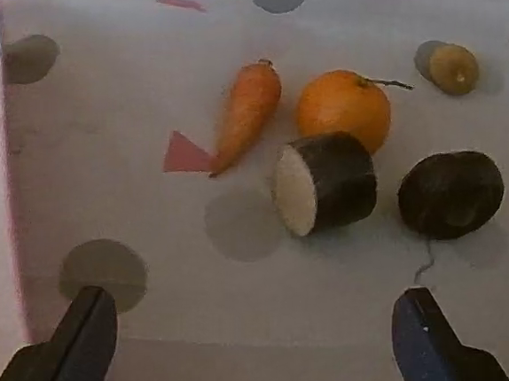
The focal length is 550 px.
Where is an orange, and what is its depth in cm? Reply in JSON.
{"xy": [338, 103], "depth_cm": 21.9}
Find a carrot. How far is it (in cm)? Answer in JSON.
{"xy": [254, 95], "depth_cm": 23.2}
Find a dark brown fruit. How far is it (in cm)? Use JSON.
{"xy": [451, 195], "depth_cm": 19.6}
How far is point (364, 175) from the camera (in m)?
0.19
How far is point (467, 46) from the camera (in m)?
0.31
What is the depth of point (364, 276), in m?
0.20
